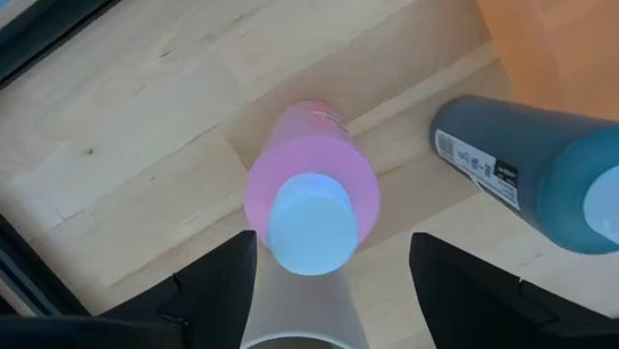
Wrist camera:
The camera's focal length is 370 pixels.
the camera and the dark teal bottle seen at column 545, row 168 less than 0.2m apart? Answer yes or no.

Yes.

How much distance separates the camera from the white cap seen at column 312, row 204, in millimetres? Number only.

103

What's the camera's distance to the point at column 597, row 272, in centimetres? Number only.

29.4

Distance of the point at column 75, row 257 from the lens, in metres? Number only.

0.291

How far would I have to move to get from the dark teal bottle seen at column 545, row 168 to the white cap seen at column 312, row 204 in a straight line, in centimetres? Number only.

9.3

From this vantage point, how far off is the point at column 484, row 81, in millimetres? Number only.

253

